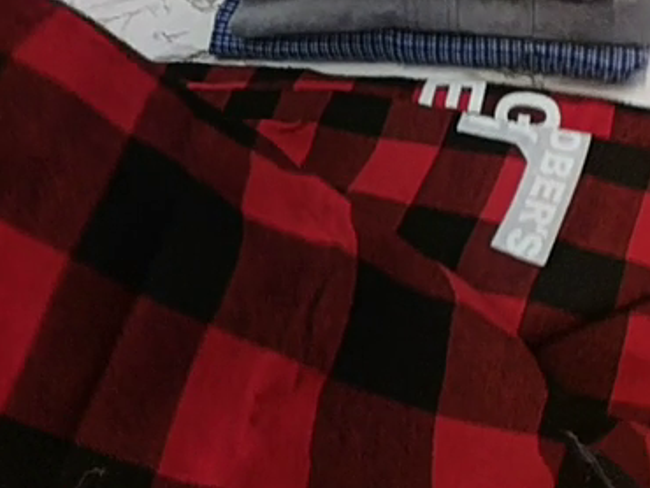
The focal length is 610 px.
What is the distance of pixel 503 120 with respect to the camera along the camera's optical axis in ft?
1.00

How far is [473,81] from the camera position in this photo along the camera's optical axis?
327mm

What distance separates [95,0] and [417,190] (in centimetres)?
40.7

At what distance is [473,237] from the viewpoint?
277 millimetres

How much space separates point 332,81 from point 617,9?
0.562 ft

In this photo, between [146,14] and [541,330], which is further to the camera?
[146,14]

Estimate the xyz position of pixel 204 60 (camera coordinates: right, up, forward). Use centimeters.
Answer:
(-8.9, 13.4, 42.6)

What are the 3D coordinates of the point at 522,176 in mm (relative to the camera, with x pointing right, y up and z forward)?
(97, 32, 285)

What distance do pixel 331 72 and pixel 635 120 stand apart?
0.629 ft

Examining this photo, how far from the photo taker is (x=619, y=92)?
30.6 cm

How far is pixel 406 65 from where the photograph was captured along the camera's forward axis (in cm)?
36.3

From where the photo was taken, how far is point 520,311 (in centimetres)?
25.0

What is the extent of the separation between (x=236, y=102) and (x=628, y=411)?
11.12 inches

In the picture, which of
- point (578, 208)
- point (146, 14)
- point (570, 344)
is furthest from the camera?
point (146, 14)

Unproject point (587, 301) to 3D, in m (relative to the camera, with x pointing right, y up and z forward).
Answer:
(0.112, -0.026, 0.243)

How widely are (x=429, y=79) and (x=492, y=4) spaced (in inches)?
2.43

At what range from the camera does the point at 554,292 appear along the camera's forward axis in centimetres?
25.0

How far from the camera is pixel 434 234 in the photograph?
0.935ft

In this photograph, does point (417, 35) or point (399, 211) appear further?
point (417, 35)

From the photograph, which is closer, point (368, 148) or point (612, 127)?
point (612, 127)

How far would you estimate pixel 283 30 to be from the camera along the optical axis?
1.202 ft

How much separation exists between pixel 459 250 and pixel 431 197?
36 mm

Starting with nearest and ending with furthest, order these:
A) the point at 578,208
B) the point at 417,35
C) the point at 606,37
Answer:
the point at 578,208, the point at 606,37, the point at 417,35
